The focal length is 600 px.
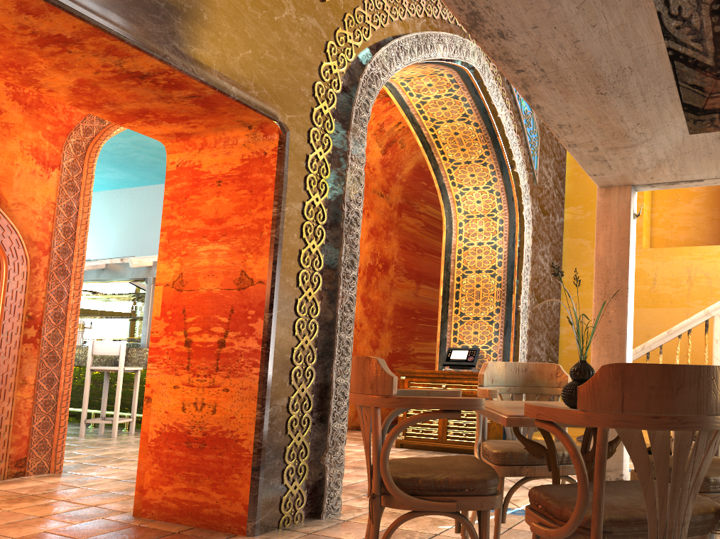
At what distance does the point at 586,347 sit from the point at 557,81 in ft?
4.18

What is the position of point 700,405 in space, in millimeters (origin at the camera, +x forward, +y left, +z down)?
(1734, -1083, 433)

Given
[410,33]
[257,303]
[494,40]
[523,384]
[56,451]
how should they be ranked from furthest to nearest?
[56,451] → [410,33] → [257,303] → [523,384] → [494,40]

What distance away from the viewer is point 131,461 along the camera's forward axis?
7093 mm

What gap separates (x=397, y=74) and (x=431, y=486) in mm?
5385

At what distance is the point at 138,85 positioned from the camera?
404 cm

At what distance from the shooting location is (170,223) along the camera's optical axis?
16.2 feet

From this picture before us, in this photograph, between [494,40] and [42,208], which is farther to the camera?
[42,208]

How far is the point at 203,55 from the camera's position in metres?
3.90

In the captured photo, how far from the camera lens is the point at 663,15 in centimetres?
228

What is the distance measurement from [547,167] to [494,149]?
5.79 feet

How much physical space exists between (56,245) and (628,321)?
5.39 meters

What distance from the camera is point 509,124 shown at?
7.43 m

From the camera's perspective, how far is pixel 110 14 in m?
3.46

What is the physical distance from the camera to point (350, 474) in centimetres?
617

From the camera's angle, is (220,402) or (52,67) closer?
(52,67)

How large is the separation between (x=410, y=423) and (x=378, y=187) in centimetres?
872

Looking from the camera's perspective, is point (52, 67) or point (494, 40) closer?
point (494, 40)

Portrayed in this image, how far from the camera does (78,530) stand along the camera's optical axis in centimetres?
435

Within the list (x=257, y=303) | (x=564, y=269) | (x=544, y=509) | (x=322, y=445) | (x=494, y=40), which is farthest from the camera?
(x=564, y=269)

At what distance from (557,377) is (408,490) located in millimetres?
1726

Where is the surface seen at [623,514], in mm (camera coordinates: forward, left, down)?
(1830, -874, 817)

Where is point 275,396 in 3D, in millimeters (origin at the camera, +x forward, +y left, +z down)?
(4234, 535, 854)
